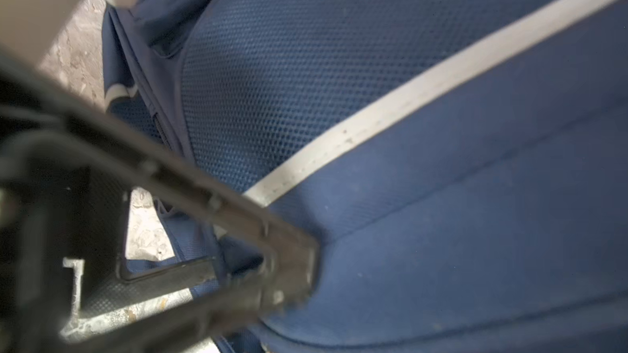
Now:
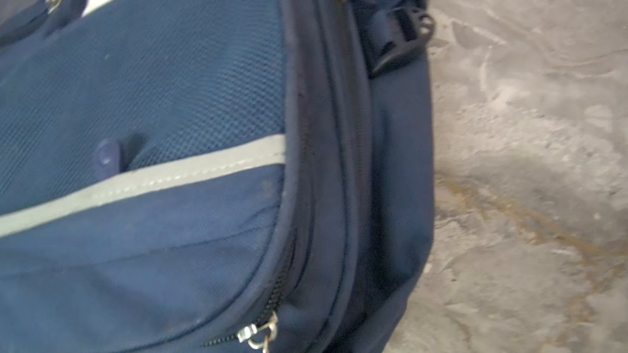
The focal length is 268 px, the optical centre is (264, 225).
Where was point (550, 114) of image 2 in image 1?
out of view
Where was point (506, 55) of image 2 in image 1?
out of view
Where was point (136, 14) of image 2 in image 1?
out of view
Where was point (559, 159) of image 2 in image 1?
out of view
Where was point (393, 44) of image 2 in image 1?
out of view
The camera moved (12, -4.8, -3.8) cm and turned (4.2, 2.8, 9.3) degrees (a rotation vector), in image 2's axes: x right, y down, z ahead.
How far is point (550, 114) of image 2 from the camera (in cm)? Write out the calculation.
In image 1: out of view, so can't triangulate
Depth ~ 15.9 cm
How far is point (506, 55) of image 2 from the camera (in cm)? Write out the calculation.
In image 1: out of view, so can't triangulate
Depth ~ 17.3 cm
